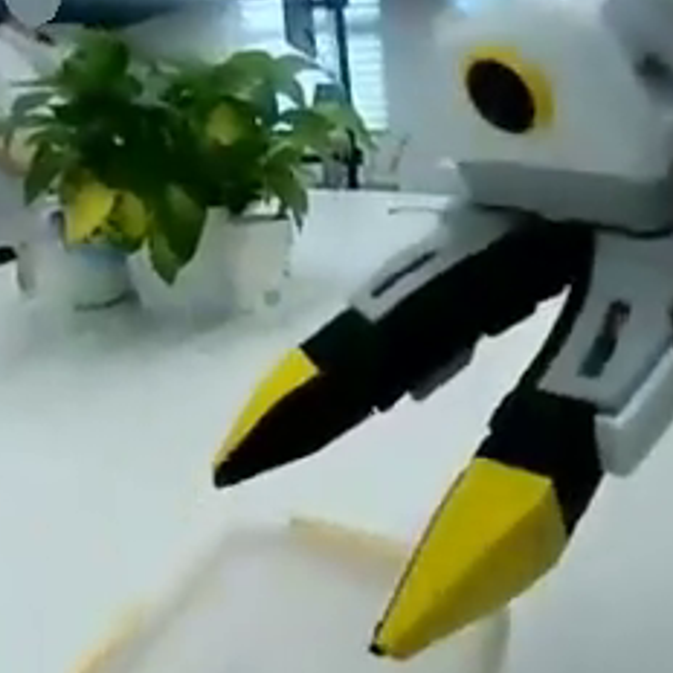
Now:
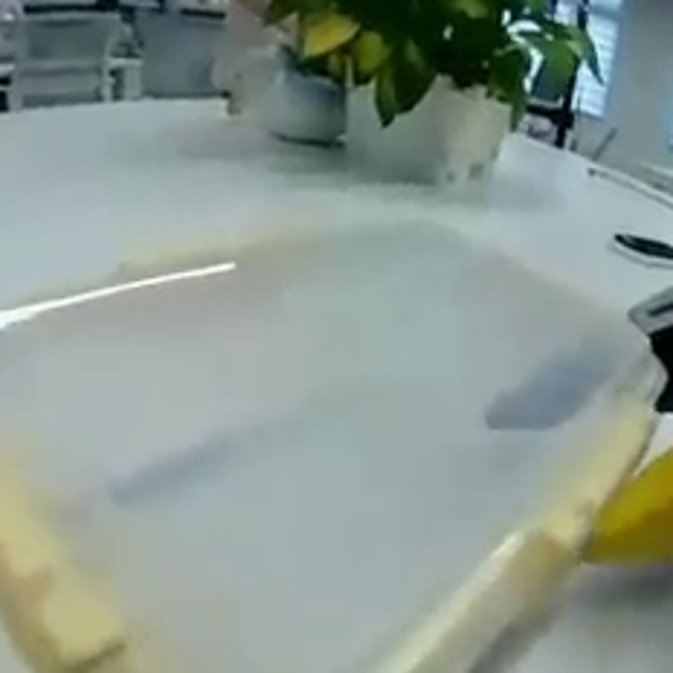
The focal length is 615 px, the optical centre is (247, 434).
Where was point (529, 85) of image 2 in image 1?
[303, 182]
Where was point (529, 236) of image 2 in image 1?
hidden
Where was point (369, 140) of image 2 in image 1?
[162, 294]
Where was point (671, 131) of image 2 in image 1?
hidden
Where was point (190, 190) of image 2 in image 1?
out of view
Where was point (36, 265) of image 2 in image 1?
out of view
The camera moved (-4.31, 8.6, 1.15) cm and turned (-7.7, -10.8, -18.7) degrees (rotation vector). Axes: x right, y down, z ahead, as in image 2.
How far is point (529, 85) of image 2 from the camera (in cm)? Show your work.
Same point in image 1: (303, 182)
Lens distortion: too large to triangulate
Depth ≈ 55.1 cm
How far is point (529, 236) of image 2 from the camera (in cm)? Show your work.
Same point in image 1: hidden, so can't triangulate
Depth ≈ 50.2 cm
